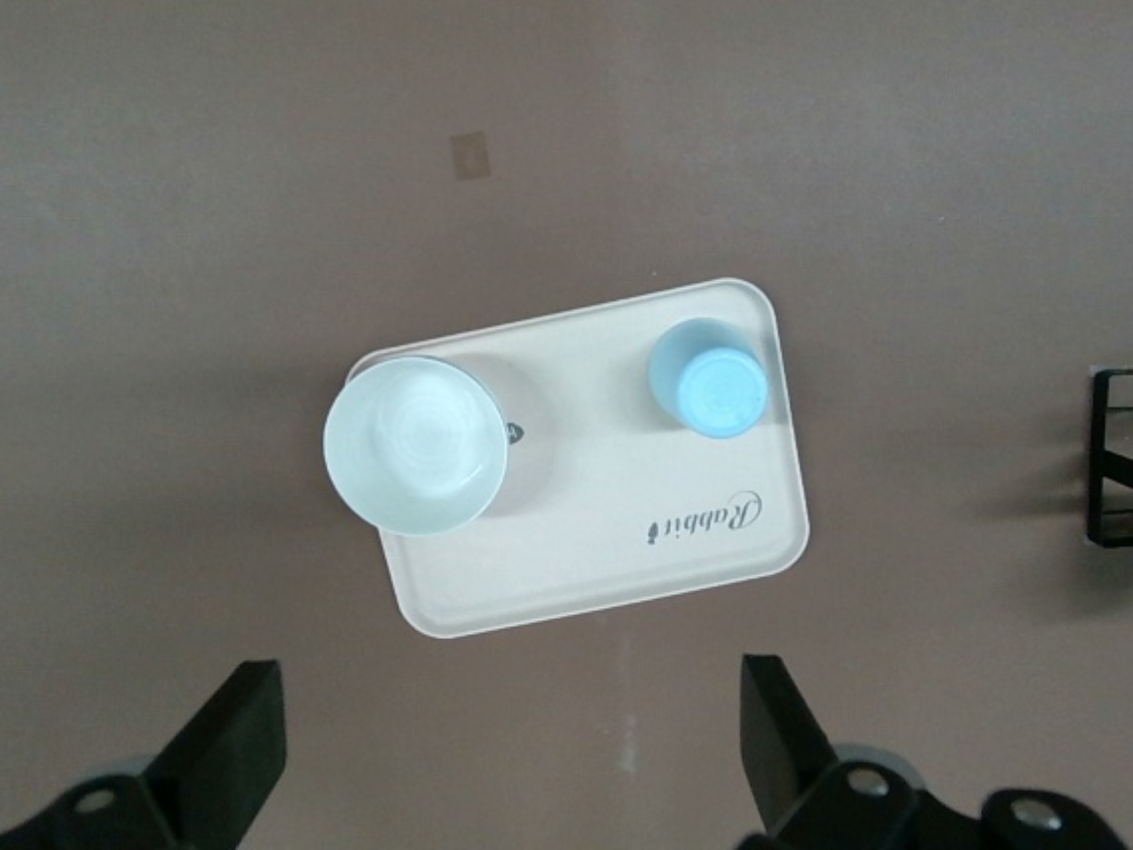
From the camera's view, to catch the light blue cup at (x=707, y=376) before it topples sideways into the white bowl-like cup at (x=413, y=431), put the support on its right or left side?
Left

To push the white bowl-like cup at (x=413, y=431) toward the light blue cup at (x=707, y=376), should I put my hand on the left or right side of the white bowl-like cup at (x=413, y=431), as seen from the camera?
Left

